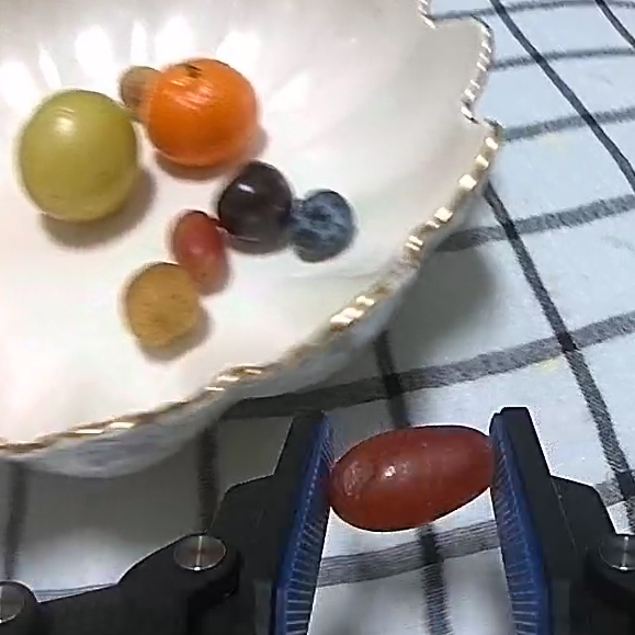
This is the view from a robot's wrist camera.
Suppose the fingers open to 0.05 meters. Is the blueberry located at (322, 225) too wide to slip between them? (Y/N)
N

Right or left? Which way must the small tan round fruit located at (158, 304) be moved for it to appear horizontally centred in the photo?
Right

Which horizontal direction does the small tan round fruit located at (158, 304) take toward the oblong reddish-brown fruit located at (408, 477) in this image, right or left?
Right

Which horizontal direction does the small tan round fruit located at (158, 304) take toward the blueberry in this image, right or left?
Right

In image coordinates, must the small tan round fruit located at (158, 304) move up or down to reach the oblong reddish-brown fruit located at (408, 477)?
Down

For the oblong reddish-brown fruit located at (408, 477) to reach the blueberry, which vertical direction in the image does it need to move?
Up

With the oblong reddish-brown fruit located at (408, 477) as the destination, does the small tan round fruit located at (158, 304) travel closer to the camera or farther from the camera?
Closer

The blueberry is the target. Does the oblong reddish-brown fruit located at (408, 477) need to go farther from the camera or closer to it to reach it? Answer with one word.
Farther

